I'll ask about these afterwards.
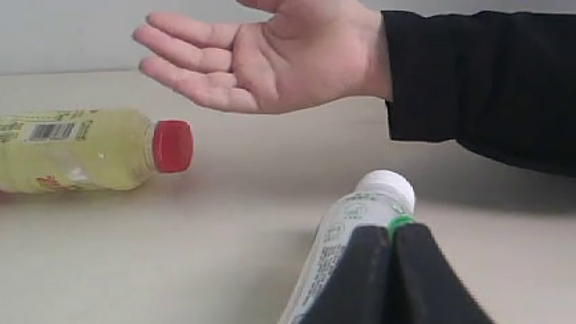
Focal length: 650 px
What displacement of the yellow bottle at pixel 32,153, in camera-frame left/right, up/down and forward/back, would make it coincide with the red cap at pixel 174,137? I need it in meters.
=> 0.096 meters right, 0.010 meters up, 0.018 meters forward.
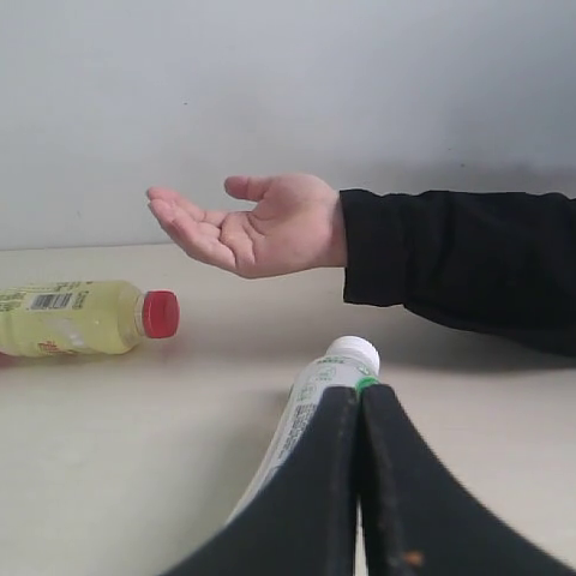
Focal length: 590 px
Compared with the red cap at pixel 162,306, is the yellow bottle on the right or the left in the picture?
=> Left.
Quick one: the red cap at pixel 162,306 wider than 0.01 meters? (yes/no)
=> Yes.
